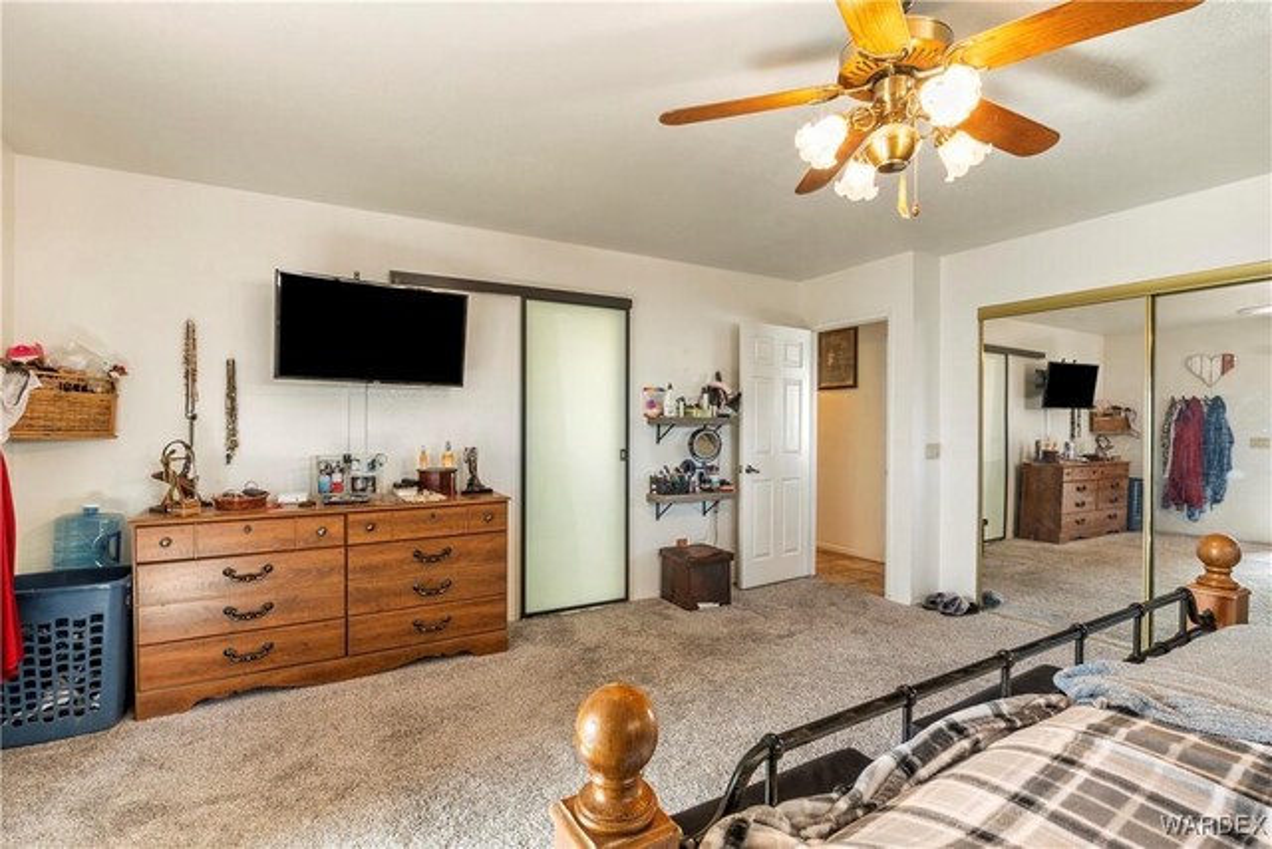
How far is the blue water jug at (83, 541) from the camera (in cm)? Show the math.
Edge pixels: (52, 537), (124, 537)
Physical size ≈ 32.1 cm
Apparent size = 124 - 52 = 72 px
Focal length ≈ 590 px
Depth = focal length * physical size / apparent size = 590 * 32.1 / 72 = 263.0 cm
